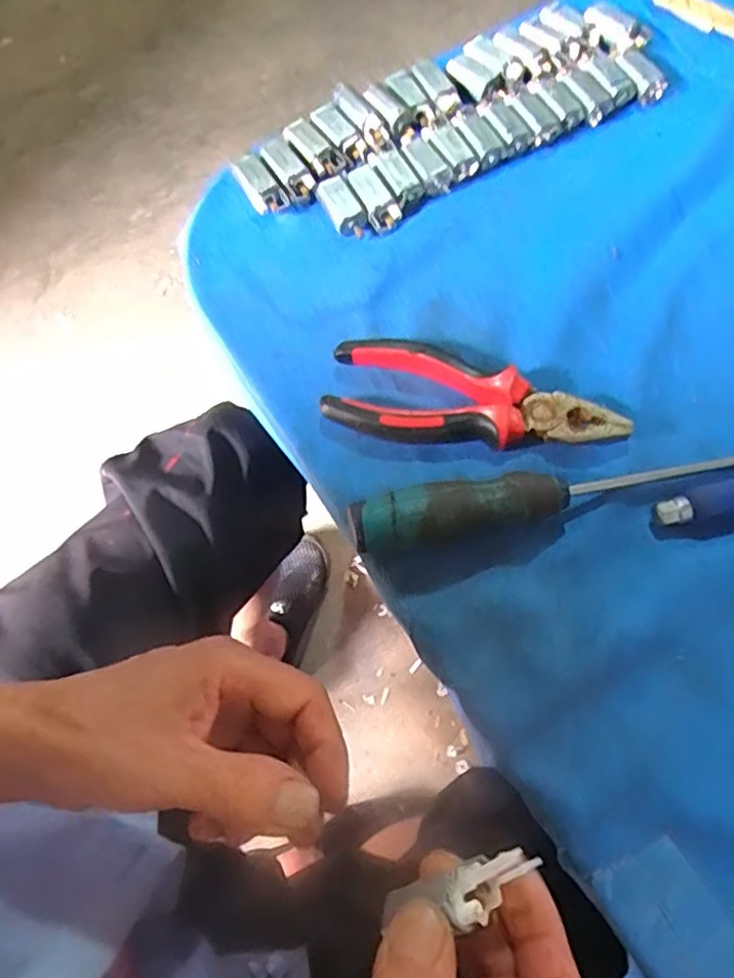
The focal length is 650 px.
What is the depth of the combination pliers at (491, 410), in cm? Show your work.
Edges: (335, 358), (628, 418)
True size parallel to the image plane ≈ 15.7 cm
Size in the image = sqrt((628 - 335)^2 + (418 - 358)^2) = 299 px
Distance from the camera = focal length * true size / size in the image = 650 * 15.7 / 299 = 34.1 cm
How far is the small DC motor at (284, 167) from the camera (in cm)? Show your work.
Edges: (268, 140), (310, 201)
True size parallel to the image plane ≈ 4.7 cm
Size in the image = sqrt((310 - 268)^2 + (201 - 140)^2) = 74 px
Distance from the camera = focal length * true size / size in the image = 650 * 4.7 / 74 = 41.3 cm
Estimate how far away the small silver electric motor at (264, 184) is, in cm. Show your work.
Edges: (240, 157), (279, 212)
True size parallel to the image plane ≈ 4.2 cm
Size in the image = sqrt((279 - 240)^2 + (212 - 157)^2) = 67 px
Distance from the camera = focal length * true size / size in the image = 650 * 4.2 / 67 = 40.7 cm
